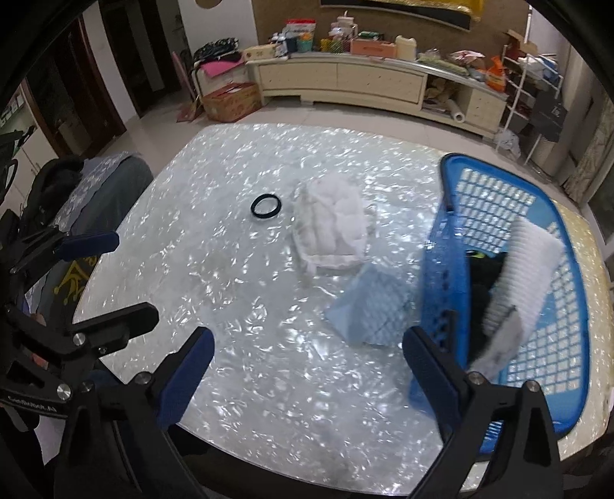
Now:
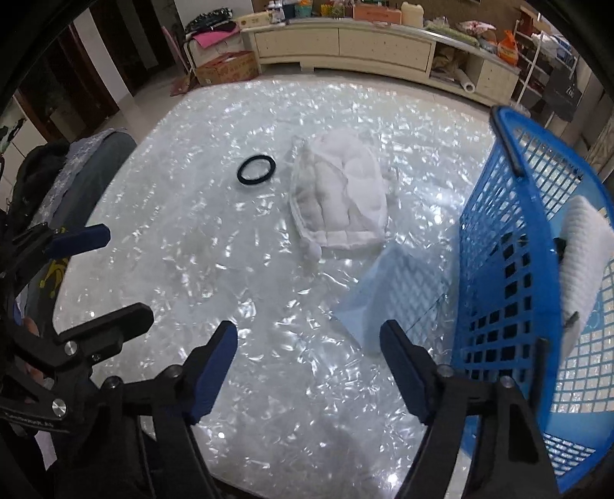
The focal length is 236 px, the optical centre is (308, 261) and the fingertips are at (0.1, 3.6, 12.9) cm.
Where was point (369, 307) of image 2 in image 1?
[350, 311]
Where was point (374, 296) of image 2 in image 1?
[354, 303]
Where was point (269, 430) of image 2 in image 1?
[274, 406]
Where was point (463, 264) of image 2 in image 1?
[426, 279]
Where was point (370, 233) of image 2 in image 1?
[352, 257]
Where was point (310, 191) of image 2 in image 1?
[308, 225]
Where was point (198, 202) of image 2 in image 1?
[219, 230]
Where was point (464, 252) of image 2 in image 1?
[428, 270]
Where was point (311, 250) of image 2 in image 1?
[308, 269]
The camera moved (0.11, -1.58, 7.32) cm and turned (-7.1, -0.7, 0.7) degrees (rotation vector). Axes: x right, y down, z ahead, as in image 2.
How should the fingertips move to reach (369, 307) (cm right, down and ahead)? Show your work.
Same point in image 1: (350, 311)
Lens distortion: small
Without the rotation = (350, 311) rotated by (7.1, 0.7, -0.7) degrees = (353, 281)
Parallax in y = 281 - 307 = -26 px
Pixels from centre = 281 - 261 = 20 px
Depth = (focal length · move down - pixels from centre · move ahead) / parallax = (236 · (-1.58) - 20 · 7.32) / (-26) = (-372.88 - 146.4) / (-26) = -519.28 / (-26) = 20.0 cm
Right of the camera ≈ 5.3 cm
Down from the camera ≈ 4.1 cm
From the fingertips = (right, down, depth) - fingertips = (5.3, 4.1, 20.0) - (0.1, 3.6, 12.9) = (5.2, 0.5, 7.1) cm
Is that point where the fingertips would close? no
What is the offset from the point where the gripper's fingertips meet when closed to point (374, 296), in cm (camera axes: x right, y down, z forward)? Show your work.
Same point in image 1: (354, 303)
Lens distortion: small
Without the rotation = (354, 303) rotated by (7.1, 0.7, -0.7) degrees = (357, 273)
Parallax in y = 273 - 296 = -23 px
Pixels from centre = 273 - 261 = 12 px
Depth = (focal length · move down - pixels from centre · move ahead) / parallax = (236 · (-1.58) - 12 · 7.32) / (-23) = (-372.88 - 87.84) / (-23) = -460.72 / (-23) = 20.0 cm
Right of the camera ≈ 5.8 cm
Down from the camera ≈ 3.1 cm
From the fingertips = (right, down, depth) - fingertips = (5.8, 3.1, 20.0) - (0.1, 3.6, 12.9) = (5.7, -0.5, 7.1) cm
Is that point where the fingertips would close? no
